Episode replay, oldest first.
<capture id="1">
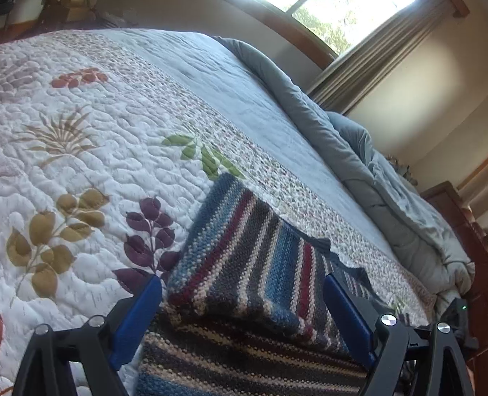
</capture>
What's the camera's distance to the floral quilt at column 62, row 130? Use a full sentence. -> The distance from the camera to the floral quilt at column 62, row 130 is 15.7cm.
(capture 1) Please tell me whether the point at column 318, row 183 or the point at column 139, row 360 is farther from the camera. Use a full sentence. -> Of the point at column 318, row 183 and the point at column 139, row 360, the one sitting further away is the point at column 318, row 183.
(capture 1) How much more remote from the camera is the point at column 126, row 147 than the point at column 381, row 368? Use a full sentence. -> Relative to the camera, the point at column 126, row 147 is deeper than the point at column 381, row 368 by 16.3cm.
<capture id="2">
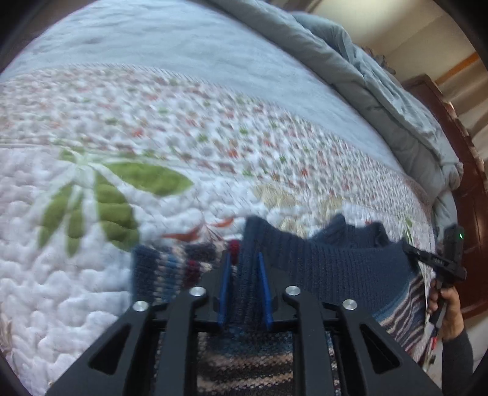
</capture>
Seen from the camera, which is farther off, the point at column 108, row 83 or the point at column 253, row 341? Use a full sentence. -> Of the point at column 108, row 83 and the point at column 253, row 341, the one with the larger depth is the point at column 108, row 83.
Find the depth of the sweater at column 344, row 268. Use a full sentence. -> From where the picture was taken, the sweater at column 344, row 268 is about 16.4cm away.
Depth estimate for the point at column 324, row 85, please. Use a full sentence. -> The point at column 324, row 85 appears at a camera distance of 45.9cm.
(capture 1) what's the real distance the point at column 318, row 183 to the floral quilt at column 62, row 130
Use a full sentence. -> Between the point at column 318, row 183 and the floral quilt at column 62, row 130, the distance is 61.6cm.
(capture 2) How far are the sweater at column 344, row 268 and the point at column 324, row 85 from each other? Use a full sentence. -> The sweater at column 344, row 268 and the point at column 324, row 85 are 55.6cm apart.
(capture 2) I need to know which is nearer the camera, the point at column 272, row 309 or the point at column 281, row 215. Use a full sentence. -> From the camera's viewpoint, the closer of the point at column 272, row 309 and the point at column 281, row 215 is the point at column 272, row 309.
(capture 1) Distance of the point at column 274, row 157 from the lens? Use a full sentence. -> From the lens, the point at column 274, row 157 is about 53.0cm away.
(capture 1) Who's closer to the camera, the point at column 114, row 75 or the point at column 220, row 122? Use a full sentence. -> Weighing the point at column 114, row 75 against the point at column 220, row 122 for camera distance, the nearer is the point at column 114, row 75.
